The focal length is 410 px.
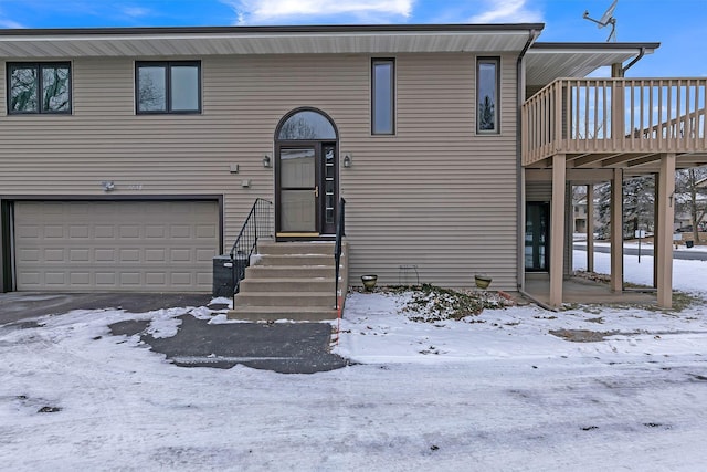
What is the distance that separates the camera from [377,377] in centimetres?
376

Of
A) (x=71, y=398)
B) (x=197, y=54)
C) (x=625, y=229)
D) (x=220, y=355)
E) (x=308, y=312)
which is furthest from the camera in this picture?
(x=625, y=229)

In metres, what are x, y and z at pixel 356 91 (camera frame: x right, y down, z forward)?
(0.05, -2.78, 7.80)

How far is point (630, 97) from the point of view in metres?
6.39

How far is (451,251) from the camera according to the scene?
7.93 m

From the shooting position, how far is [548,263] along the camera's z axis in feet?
32.8

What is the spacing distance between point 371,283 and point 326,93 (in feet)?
12.3

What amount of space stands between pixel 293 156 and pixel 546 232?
6447mm

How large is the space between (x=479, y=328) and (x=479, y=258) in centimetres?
280

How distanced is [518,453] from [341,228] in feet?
16.8

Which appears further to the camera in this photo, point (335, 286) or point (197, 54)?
point (197, 54)

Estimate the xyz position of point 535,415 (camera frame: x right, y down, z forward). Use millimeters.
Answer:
(1362, 1342, 3041)

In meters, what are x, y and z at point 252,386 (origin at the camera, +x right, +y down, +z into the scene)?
(-0.89, 1.32, 3.57)

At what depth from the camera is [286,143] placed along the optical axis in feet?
25.9

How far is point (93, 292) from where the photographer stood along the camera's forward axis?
812 cm

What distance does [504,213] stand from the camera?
787 centimetres

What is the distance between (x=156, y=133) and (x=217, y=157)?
4.14ft

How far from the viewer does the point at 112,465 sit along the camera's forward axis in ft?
7.85

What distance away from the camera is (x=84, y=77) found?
787 cm

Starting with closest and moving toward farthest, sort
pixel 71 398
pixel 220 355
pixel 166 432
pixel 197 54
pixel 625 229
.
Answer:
1. pixel 166 432
2. pixel 71 398
3. pixel 220 355
4. pixel 197 54
5. pixel 625 229

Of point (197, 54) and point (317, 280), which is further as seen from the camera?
point (197, 54)

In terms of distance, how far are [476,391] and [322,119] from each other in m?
5.95

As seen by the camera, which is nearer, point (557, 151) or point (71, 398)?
point (71, 398)
